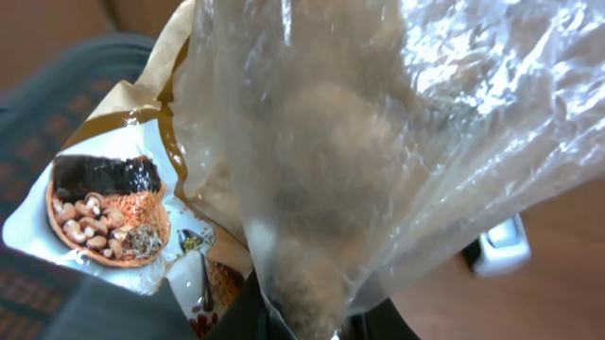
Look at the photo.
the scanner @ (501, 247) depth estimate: 52.1 centimetres
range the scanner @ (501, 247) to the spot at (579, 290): 20.0 centimetres
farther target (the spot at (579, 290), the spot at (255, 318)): the spot at (579, 290)
